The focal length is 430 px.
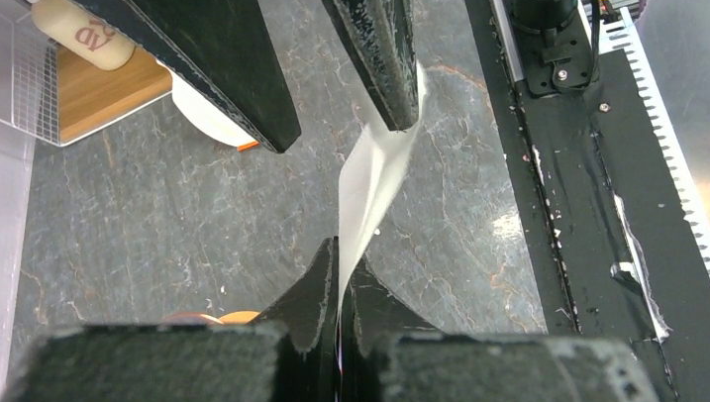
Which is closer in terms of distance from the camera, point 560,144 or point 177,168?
point 560,144

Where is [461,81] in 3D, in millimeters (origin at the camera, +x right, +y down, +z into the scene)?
(124, -139, 497)

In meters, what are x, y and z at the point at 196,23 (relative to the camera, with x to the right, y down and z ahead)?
(-0.033, -0.037, 0.086)

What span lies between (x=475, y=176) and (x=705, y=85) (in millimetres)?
235

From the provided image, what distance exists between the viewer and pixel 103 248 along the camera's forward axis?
23.36 inches

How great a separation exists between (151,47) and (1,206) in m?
0.741

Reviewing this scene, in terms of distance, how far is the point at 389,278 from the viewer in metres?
0.465

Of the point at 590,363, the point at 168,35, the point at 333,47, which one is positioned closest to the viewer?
the point at 590,363

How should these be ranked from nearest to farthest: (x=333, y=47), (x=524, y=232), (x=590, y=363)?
(x=590, y=363)
(x=524, y=232)
(x=333, y=47)

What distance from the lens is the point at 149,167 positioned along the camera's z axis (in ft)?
1.987

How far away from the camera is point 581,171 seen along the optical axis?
0.433 meters

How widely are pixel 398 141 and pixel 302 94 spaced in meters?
0.460

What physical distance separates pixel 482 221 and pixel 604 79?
195mm

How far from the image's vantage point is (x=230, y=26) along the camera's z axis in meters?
0.098

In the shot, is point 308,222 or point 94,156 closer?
point 308,222

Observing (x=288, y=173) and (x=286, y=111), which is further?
(x=288, y=173)

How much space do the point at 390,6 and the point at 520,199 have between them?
41.0 cm

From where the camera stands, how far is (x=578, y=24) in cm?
46.2

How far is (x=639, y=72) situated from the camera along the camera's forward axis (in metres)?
0.441

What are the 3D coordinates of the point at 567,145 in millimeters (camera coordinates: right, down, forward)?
(220, -58, 444)

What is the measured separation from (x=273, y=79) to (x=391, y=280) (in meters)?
0.374

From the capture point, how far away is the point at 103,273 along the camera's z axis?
58.2 cm

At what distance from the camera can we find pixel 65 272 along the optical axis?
603mm
